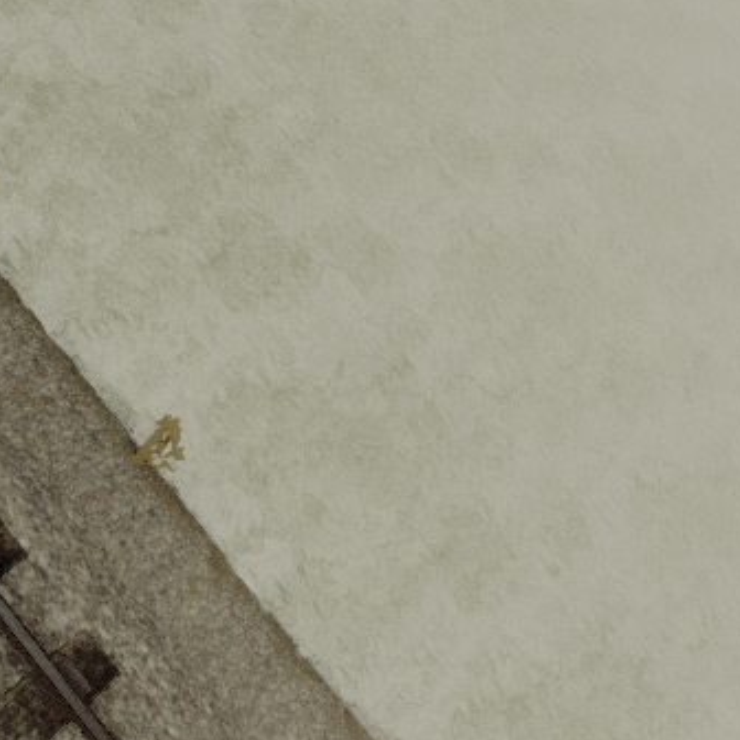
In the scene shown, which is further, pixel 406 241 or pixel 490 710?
pixel 406 241

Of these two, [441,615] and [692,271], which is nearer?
[441,615]

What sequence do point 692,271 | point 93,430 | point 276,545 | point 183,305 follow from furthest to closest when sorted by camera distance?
point 692,271 → point 183,305 → point 276,545 → point 93,430

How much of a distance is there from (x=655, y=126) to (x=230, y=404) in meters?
13.3

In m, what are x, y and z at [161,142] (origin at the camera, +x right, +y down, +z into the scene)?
(-3.13, -3.33, 10.55)

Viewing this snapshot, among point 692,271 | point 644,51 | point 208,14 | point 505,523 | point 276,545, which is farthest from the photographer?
point 644,51

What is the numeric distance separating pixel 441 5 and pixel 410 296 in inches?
285

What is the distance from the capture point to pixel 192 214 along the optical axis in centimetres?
1029

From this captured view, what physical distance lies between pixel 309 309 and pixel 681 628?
7953 millimetres

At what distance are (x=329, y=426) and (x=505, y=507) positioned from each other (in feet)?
10.3

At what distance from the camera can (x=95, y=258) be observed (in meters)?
9.20

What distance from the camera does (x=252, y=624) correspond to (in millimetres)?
7165

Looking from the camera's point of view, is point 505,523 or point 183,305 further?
point 505,523

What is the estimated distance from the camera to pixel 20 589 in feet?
19.6

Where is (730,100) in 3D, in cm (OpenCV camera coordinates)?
(917, -685, 2028)

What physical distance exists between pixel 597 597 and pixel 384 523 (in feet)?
12.7

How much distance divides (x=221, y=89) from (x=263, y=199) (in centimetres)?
203

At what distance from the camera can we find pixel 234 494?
884 centimetres

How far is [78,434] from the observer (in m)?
7.01

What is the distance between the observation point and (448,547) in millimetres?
10175

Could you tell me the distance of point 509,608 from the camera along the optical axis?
10.2 m

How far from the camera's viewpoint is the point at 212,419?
29.9ft

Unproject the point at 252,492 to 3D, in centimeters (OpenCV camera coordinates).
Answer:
(-156, 162, 897)
